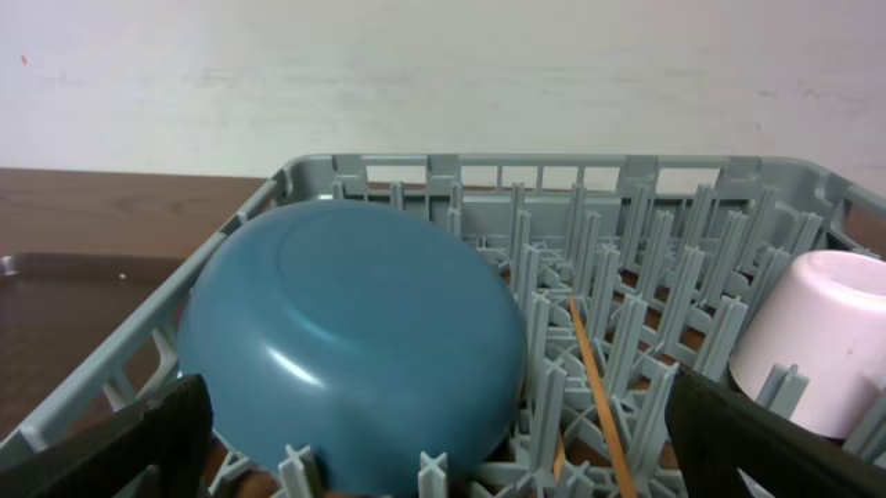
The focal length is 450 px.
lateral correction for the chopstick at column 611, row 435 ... Right
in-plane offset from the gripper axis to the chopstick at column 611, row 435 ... Right by 98 mm, down by 134 mm
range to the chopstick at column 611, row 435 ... 256 mm
